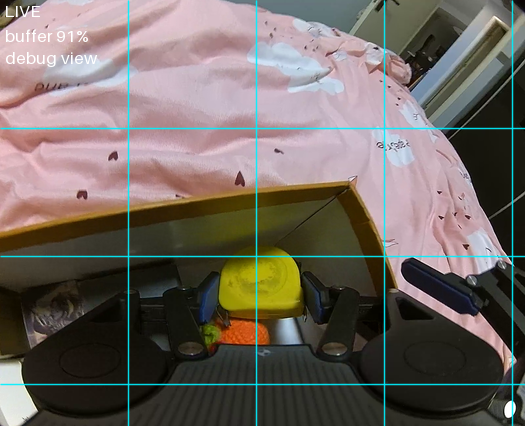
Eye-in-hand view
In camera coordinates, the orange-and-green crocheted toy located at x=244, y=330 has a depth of 14.3 centimeters.
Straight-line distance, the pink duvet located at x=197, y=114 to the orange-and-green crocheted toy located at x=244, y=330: 21.3 centimeters.
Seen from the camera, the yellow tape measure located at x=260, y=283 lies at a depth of 13.9 centimeters.
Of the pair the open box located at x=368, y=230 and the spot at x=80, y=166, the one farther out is the spot at x=80, y=166.
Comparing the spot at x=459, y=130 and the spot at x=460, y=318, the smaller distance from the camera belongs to the spot at x=460, y=318.
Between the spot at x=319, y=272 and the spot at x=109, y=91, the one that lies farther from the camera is the spot at x=109, y=91.
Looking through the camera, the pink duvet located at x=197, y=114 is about 23.8 centimeters away.
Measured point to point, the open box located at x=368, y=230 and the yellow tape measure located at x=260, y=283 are 6.8 centimeters apart.
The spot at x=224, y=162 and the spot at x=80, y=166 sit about 14.1 centimeters from each other.
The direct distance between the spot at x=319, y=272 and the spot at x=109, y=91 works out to 27.0 centimeters.
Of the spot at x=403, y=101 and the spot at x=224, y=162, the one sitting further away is the spot at x=403, y=101.
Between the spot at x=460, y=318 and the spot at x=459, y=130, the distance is 186.0 centimeters.
